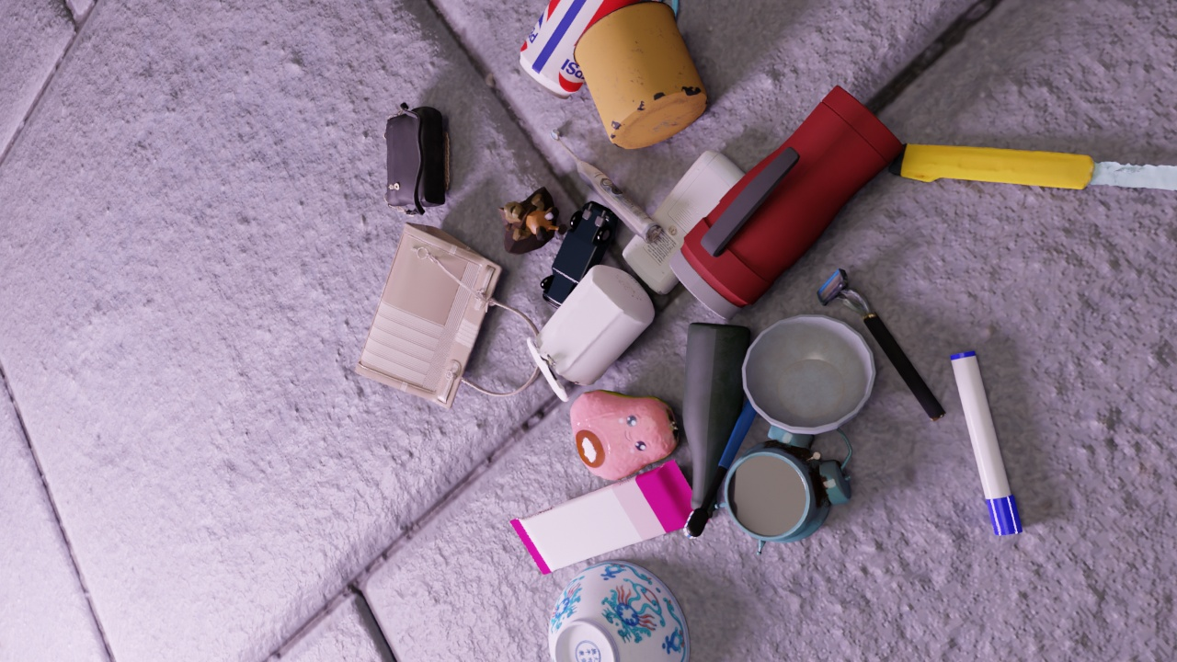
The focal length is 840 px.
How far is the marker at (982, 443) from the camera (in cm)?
65.7
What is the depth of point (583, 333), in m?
0.77
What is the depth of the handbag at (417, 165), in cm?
94.4
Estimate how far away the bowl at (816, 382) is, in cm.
70.8
